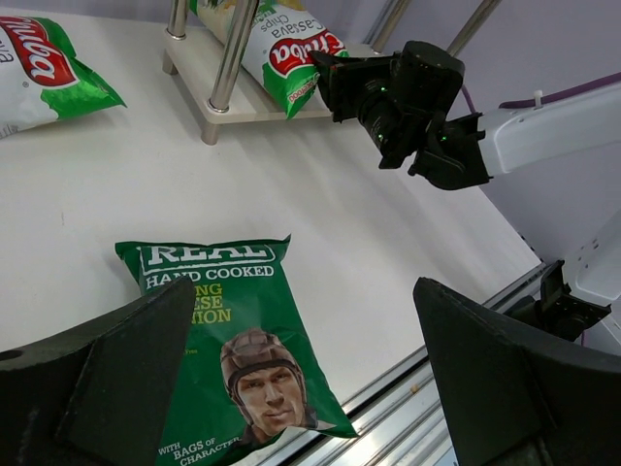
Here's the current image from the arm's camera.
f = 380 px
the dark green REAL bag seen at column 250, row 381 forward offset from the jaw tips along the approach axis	3.6 cm
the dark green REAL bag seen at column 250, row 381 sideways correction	5.2 cm left
